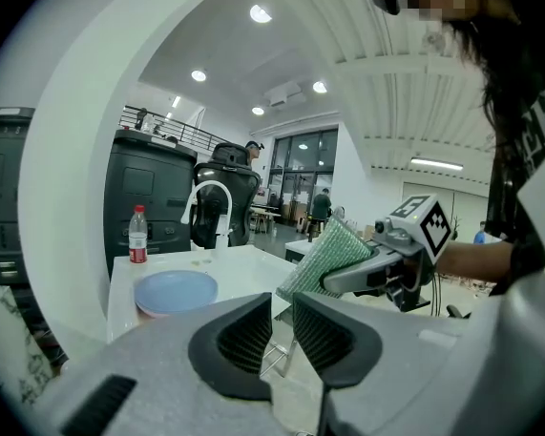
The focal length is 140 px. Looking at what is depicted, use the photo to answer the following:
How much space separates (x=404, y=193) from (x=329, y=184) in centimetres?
258.9

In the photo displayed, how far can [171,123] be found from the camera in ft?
14.503

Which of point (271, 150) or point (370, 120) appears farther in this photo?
point (271, 150)

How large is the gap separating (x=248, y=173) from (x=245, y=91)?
18.618ft

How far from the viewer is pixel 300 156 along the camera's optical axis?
6.021 meters

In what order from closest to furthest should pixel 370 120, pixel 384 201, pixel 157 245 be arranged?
pixel 157 245 < pixel 370 120 < pixel 384 201

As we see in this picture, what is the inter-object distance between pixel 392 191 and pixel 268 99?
5.661m

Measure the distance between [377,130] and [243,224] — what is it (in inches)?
121.71

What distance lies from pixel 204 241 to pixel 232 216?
308 millimetres

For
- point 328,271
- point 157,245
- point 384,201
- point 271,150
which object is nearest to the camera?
point 328,271

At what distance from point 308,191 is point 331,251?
580.2 cm

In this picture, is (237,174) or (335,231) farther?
(237,174)

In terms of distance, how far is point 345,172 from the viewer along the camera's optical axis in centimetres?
446.1

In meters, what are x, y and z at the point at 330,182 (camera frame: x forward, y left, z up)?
(5.120, -2.187, 1.354)

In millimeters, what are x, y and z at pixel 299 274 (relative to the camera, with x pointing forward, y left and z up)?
(170, -33, -70)

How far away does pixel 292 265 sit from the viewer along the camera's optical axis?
0.695 metres

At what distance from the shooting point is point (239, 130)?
6.144 meters

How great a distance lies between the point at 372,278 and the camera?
139 millimetres

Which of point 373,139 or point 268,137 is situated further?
point 268,137

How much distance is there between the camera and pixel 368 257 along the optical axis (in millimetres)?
163

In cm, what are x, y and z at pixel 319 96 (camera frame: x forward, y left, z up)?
(437.7, -169.2, 461.8)

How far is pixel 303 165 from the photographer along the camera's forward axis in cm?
591.1

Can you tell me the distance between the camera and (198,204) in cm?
111.1
